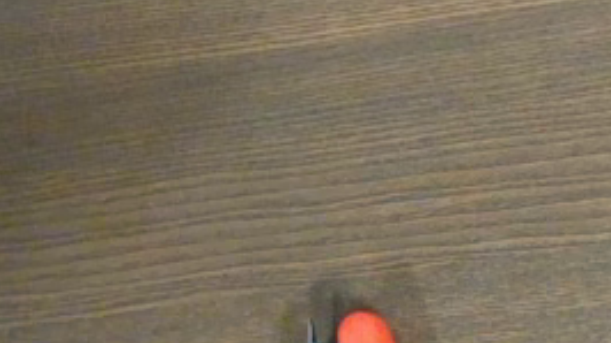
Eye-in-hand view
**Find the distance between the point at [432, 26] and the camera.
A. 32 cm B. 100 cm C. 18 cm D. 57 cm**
A

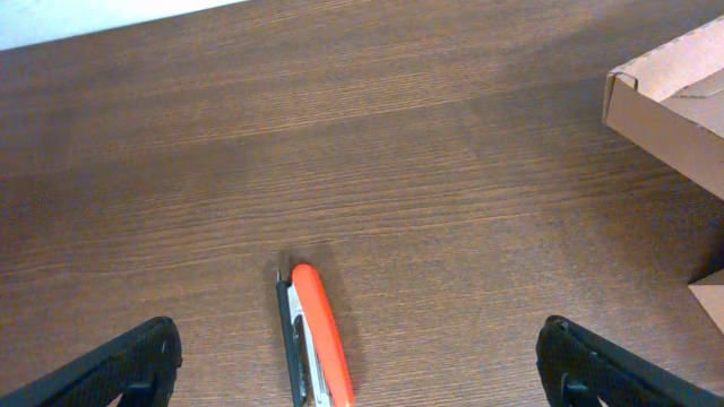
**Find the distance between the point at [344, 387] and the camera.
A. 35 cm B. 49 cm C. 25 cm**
C

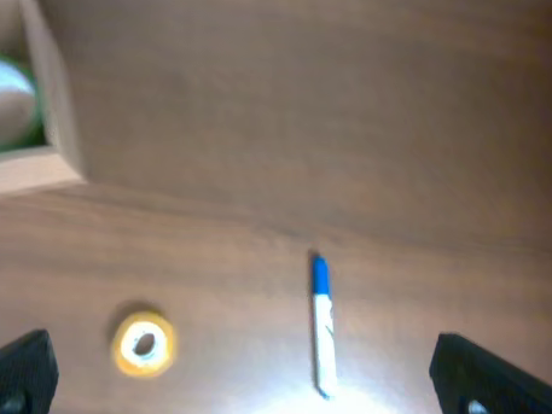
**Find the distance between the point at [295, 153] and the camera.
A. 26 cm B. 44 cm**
B

